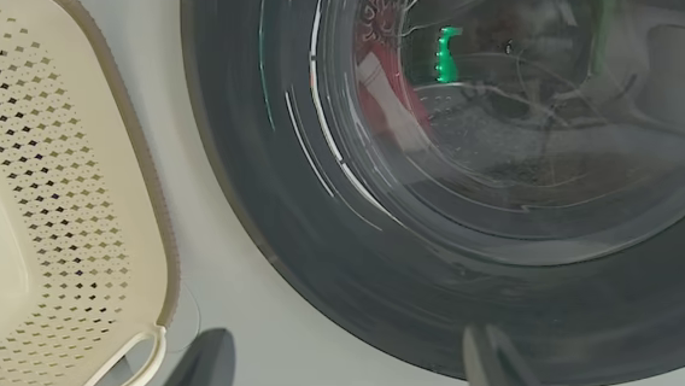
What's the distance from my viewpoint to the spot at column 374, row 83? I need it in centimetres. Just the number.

37.6

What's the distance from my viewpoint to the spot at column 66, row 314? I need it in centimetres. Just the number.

43.9

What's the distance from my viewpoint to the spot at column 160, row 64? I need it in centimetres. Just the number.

38.2

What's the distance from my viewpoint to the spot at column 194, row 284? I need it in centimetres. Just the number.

45.0

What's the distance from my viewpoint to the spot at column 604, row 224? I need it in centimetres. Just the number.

37.3

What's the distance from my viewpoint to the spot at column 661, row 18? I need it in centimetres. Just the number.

33.4

